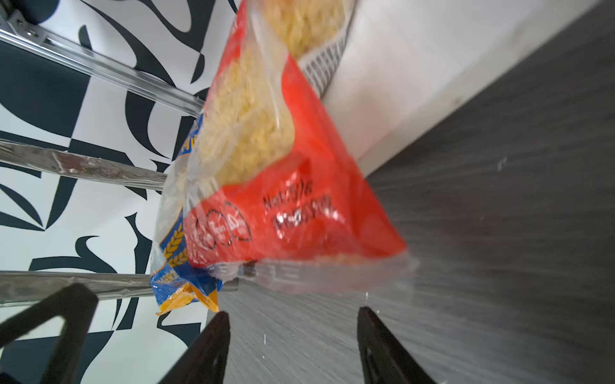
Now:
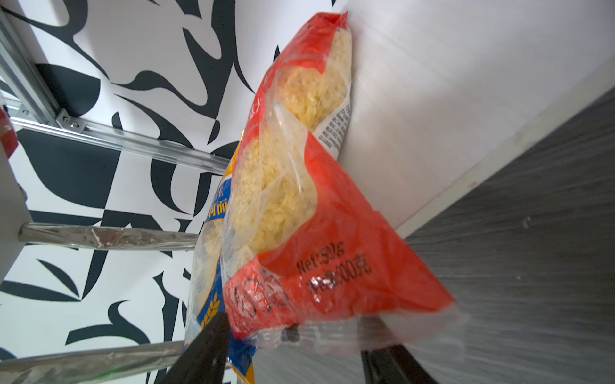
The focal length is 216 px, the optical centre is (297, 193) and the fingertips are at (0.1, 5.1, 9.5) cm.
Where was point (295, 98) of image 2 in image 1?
[278, 11]
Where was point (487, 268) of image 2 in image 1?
[453, 210]
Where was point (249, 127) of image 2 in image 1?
[228, 47]
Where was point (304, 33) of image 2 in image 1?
out of view
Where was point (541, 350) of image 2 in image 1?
[487, 284]
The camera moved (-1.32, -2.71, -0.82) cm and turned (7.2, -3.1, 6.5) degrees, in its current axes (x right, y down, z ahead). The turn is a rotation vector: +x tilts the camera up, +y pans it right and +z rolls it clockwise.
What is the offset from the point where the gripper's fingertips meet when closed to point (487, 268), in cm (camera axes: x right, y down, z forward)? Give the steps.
Same point in image 1: (453, 210)
Lens distortion: small, but non-square pixels can throw off triangulation
Depth ≈ 12.6 cm
Right of the camera ≈ 11.2 cm
Down from the camera ≈ 4.1 cm
Offset = (right, down, depth) - fingertips = (11.2, 4.1, 12.6) - (0.1, 5.1, 9.5) = (11.1, -1.0, 3.1) cm
Between the fingers? no
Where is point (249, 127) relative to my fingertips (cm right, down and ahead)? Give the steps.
Same point in image 1: (228, 47)
Lens distortion: small, but non-square pixels can throw off triangulation
Depth ≈ 16.7 cm
Right of the camera ≈ -3.7 cm
Down from the camera ≈ -4.8 cm
Offset = (right, down, depth) - fingertips = (-3.7, -4.8, 16.7) - (0.1, 5.1, 9.5) = (-3.8, -9.9, 7.2) cm
Between the fingers? no
